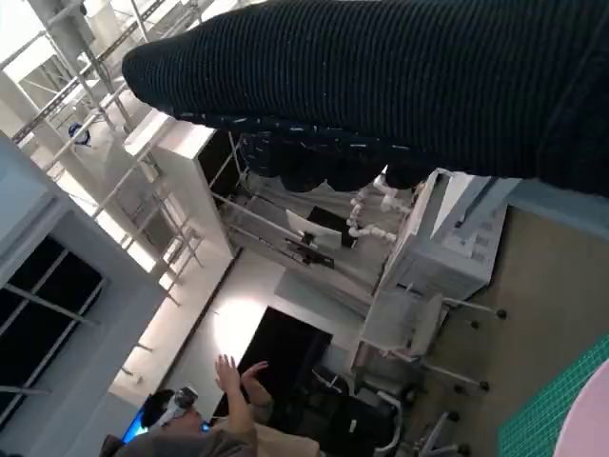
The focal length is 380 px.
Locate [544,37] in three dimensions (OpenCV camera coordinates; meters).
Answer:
(0.034, -0.027, 0.054)

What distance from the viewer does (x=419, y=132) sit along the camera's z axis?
0.216 feet

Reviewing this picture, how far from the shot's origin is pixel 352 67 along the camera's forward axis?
0.216 ft

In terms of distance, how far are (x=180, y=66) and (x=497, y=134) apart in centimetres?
6.2

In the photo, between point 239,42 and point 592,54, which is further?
point 239,42

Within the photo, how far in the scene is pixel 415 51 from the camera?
61mm

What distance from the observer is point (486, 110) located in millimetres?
60

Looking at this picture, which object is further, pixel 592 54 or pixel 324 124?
pixel 324 124

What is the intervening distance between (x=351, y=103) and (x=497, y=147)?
0.083 ft

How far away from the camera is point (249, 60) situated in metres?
0.072

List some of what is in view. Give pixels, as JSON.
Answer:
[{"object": "person", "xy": [235, 411]}]

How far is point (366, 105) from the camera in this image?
6.7 cm

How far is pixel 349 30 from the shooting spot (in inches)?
2.58

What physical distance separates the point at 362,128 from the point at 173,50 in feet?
0.145

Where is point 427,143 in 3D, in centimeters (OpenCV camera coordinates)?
(2.2, -1.5, 6.7)

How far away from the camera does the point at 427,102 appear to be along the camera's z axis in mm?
63
